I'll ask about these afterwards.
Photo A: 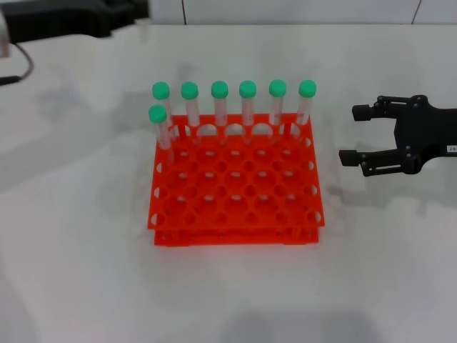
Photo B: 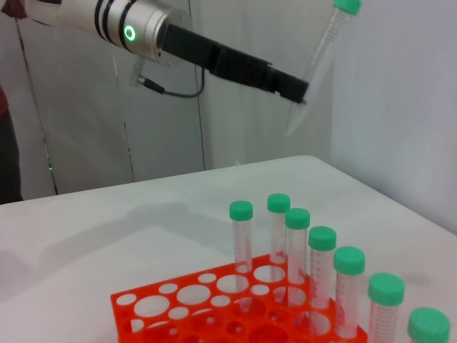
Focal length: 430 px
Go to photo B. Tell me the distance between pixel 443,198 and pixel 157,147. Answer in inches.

~48.1 inches

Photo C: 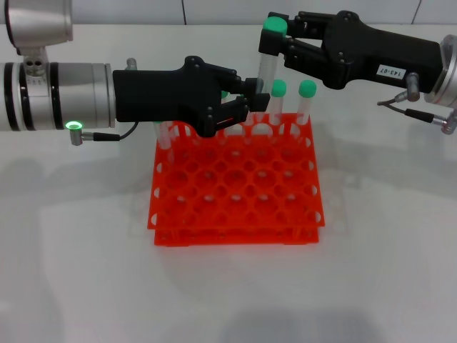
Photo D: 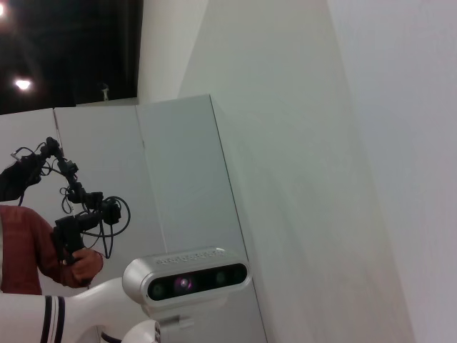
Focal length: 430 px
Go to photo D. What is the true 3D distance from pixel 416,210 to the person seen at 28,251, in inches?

~39.5 inches

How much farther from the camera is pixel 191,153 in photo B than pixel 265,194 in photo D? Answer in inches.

16.3 inches

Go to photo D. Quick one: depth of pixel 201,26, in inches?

~64.2 inches

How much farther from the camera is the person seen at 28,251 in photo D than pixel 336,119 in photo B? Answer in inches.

16.8 inches

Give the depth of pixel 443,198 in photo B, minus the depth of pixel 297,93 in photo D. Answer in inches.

-17.0 inches

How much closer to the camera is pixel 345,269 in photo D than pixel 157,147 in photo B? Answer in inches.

28.9 inches

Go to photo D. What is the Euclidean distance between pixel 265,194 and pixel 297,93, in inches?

~14.8 inches

